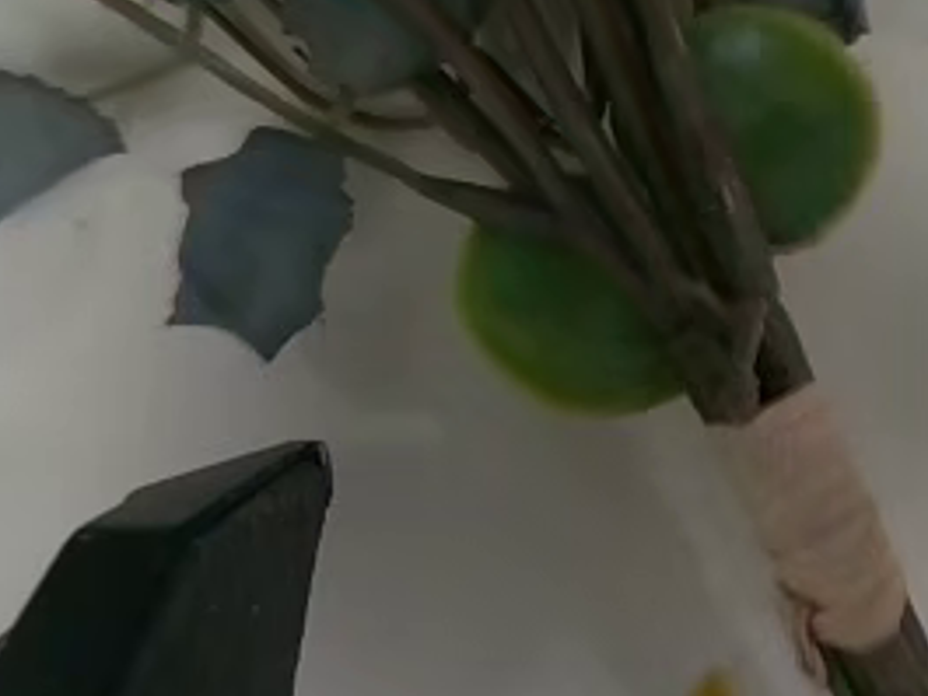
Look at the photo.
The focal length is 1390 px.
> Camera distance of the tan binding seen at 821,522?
13 centimeters.
